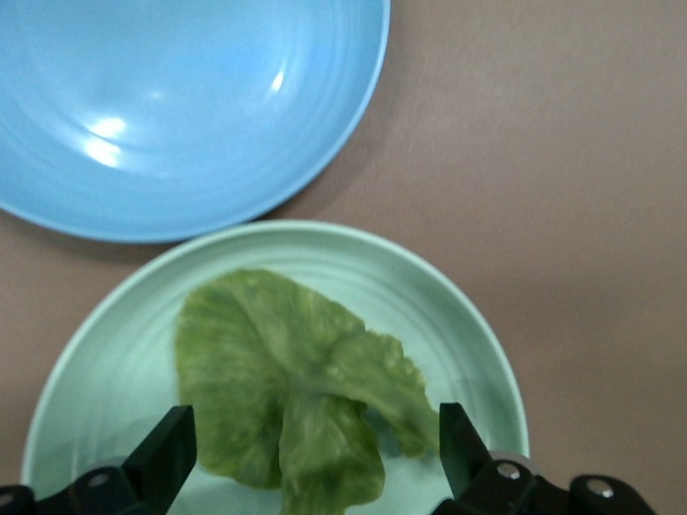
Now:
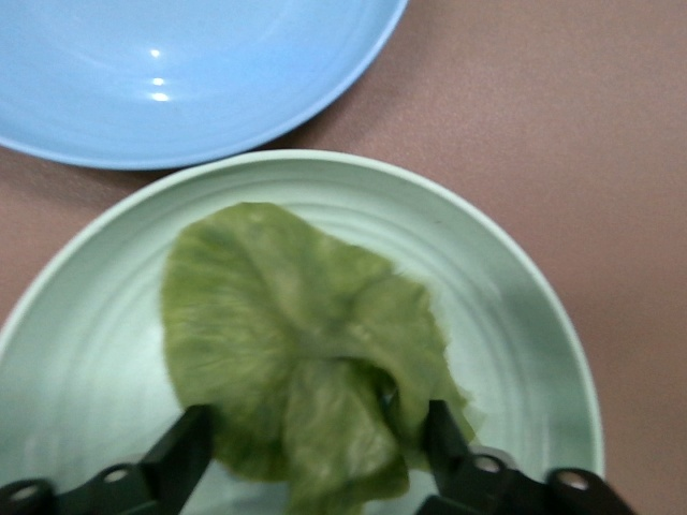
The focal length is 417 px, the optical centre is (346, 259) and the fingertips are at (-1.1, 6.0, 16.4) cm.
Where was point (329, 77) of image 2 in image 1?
[309, 153]
